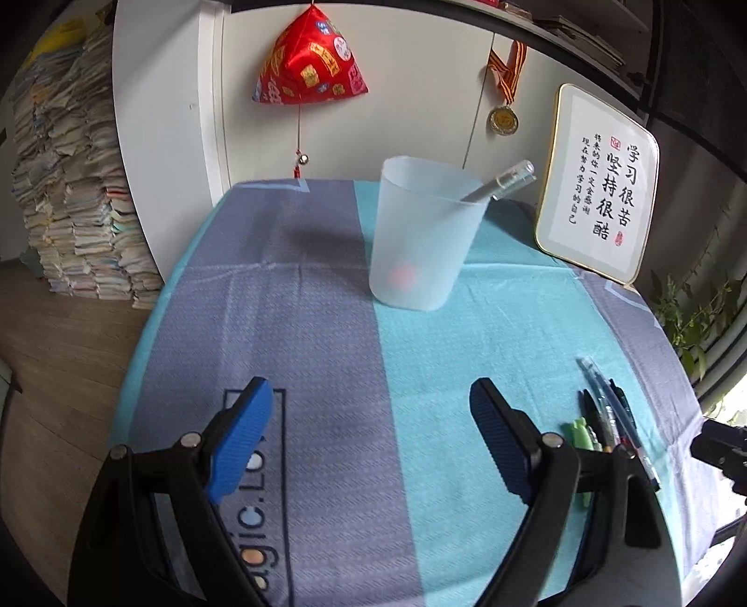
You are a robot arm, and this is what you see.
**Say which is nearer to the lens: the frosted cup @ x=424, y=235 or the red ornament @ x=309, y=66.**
The frosted cup, by the look of it.

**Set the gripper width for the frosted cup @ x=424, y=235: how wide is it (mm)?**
Approximately 64 mm.

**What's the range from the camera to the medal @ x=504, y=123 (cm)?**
I'd say 47.1 cm.

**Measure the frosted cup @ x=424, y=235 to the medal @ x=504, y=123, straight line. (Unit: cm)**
I'd say 51.6 cm.

